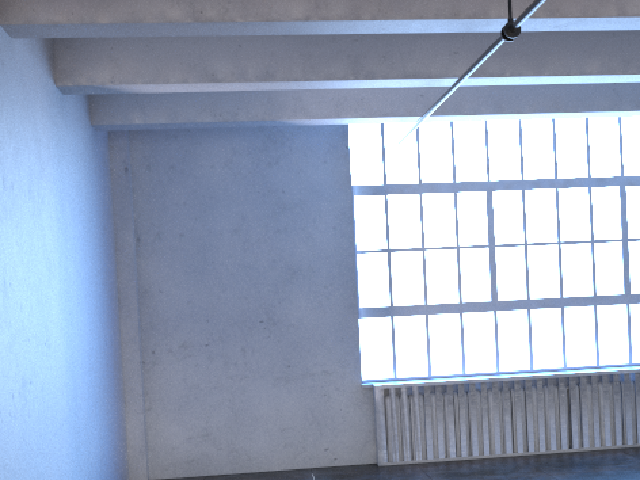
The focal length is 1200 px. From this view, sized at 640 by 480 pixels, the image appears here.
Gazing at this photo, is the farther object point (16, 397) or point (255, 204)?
point (255, 204)

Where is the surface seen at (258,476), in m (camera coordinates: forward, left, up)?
(12.41, 0.64, -2.45)

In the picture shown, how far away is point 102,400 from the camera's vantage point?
10.7 m

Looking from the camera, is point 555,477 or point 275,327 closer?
point 555,477

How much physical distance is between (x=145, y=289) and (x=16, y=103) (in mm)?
5277

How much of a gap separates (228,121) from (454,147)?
295cm

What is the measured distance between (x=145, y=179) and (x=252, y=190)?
3.61 ft

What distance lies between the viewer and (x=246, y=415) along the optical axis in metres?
12.8

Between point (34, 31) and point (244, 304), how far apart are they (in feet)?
18.8

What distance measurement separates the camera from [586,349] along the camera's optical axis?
1312 centimetres

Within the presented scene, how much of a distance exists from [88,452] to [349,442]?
3.81 m

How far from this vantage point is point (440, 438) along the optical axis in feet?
41.5

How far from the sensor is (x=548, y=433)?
12.7m

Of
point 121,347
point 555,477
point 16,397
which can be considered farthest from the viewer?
point 121,347

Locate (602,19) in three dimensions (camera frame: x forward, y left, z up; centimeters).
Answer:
(758, -179, 139)

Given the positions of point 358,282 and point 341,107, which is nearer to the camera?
point 341,107

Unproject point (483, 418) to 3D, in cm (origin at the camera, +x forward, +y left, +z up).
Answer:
(1268, -174, -191)

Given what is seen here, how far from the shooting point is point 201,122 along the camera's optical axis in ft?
37.2

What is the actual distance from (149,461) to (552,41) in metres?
6.19

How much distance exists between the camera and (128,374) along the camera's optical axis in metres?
12.5

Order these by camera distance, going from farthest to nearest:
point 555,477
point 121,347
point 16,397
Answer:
point 121,347, point 555,477, point 16,397

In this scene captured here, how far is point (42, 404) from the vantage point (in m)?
7.83

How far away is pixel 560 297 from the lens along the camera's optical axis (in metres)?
13.1
